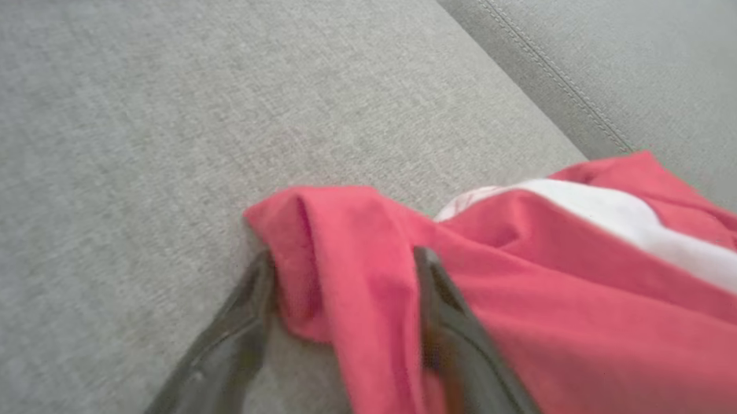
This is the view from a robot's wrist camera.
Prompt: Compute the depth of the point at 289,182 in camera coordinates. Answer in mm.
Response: It's roughly 116 millimeters from the lens.

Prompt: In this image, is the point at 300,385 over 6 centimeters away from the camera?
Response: yes

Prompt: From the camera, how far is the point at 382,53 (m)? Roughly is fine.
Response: It's about 0.18 meters away.

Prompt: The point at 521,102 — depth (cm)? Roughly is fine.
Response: I'd estimate 22 centimeters.

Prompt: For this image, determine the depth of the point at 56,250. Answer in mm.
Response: Around 80 millimeters.

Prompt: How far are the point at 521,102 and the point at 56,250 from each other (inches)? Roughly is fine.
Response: The distance is about 8 inches.

